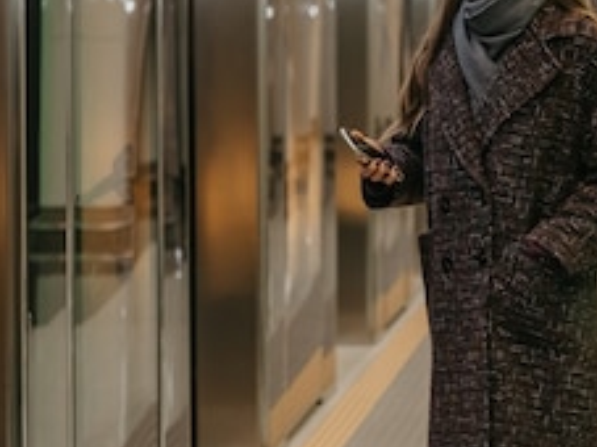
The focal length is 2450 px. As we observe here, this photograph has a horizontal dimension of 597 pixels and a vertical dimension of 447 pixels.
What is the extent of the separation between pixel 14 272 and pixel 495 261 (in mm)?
1012

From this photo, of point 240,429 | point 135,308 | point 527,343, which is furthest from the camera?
point 240,429

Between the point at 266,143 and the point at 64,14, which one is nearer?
the point at 64,14

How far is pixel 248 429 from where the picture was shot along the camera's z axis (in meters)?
8.68

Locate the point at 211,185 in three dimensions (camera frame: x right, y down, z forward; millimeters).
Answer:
(-311, -137, 8782)

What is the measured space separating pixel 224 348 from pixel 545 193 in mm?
4165

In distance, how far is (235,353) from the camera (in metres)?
8.75

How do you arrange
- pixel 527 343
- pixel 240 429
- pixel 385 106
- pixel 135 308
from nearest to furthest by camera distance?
1. pixel 527 343
2. pixel 135 308
3. pixel 240 429
4. pixel 385 106

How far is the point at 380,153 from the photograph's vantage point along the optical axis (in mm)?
4827

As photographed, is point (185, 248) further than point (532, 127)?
Yes

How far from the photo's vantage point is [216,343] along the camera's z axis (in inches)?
346

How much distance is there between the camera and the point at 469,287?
4.70 metres

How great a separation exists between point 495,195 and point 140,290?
1.85 metres

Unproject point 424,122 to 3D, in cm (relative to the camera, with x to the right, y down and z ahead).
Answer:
(25, -20, 488)

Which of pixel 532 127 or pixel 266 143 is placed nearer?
pixel 532 127

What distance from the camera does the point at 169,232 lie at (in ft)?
22.6

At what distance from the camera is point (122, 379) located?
614cm

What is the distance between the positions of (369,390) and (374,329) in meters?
1.79

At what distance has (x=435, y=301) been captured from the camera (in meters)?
4.78

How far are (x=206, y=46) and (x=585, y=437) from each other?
4.11 m

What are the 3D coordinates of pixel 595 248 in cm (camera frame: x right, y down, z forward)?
(55, 5, 460)

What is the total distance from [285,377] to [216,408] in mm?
579

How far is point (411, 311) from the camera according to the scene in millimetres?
14186
